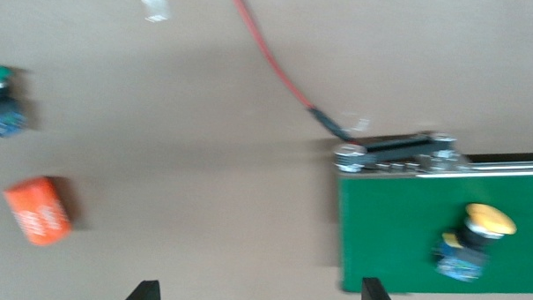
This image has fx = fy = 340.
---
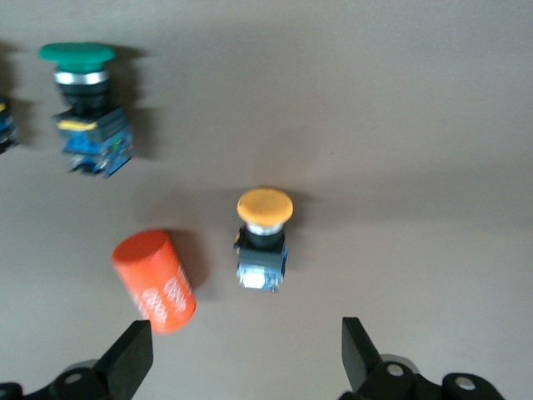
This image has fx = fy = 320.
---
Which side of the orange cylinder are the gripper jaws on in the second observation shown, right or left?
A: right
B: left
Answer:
A
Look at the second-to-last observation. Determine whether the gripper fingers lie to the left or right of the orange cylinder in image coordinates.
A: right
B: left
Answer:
A
